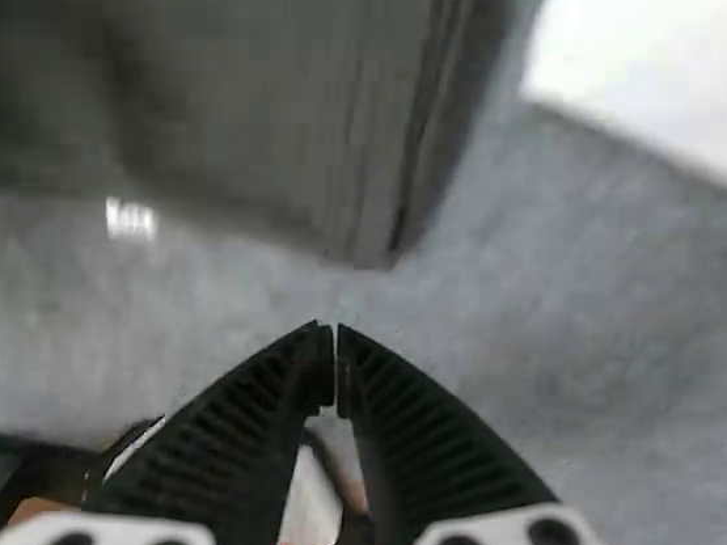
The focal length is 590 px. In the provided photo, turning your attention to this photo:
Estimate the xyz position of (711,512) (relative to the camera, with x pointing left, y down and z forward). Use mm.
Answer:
(-153, 105, 262)

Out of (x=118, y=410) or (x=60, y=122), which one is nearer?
(x=60, y=122)

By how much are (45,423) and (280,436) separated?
21.4 cm

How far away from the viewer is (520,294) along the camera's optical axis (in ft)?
0.690

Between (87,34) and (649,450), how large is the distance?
0.834 feet

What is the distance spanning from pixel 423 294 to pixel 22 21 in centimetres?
15.2

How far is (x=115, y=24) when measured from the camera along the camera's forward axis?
17.4 centimetres

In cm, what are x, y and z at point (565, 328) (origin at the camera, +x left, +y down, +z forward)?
(-7.3, 2.0, 21.6)

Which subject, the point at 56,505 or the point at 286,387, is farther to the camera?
the point at 56,505

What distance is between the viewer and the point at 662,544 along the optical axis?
276 mm

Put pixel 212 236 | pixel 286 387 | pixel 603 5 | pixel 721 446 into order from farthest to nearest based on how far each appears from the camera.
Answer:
1. pixel 721 446
2. pixel 212 236
3. pixel 603 5
4. pixel 286 387

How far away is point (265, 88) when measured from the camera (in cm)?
18.0

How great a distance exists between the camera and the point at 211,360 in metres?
0.240

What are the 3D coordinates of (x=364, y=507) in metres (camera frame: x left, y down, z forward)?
(-0.001, 0.109, 0.279)

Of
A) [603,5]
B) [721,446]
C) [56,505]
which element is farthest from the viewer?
[56,505]

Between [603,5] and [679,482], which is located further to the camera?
[679,482]

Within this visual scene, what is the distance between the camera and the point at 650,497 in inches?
10.25

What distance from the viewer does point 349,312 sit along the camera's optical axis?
222 mm

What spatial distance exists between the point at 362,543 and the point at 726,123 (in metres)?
0.237

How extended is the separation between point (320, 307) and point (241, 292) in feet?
0.097

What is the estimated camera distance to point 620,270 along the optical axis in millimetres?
202

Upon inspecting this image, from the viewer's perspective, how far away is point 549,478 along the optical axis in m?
0.261

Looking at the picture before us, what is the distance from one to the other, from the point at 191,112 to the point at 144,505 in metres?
0.134
